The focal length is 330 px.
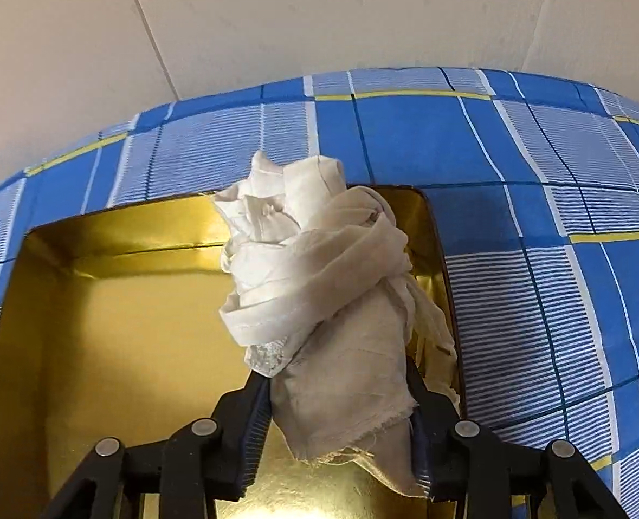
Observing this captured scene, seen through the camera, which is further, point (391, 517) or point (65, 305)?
point (65, 305)

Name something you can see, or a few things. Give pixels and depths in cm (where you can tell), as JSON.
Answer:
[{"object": "white cloth", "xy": [315, 277]}, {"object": "gold tin", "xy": [120, 331], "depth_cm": 18.9}]

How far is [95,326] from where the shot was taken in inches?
7.52

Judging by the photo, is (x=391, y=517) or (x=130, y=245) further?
(x=130, y=245)

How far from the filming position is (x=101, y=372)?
6.99 inches

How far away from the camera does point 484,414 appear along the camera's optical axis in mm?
155

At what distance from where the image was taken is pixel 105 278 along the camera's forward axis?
20.4cm

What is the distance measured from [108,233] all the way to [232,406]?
0.17 metres

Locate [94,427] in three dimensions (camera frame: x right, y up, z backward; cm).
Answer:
(-14.7, -10.5, -16.1)

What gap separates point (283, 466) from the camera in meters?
0.15

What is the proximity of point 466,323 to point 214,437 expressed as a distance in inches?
6.18

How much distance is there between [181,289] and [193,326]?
0.087ft

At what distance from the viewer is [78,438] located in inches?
6.18

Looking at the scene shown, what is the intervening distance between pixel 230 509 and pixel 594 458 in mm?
225

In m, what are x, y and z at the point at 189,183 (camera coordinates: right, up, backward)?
(-0.100, 0.059, -0.242)

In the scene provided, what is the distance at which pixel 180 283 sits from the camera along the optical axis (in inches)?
7.85

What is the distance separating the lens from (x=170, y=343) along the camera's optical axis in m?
0.18
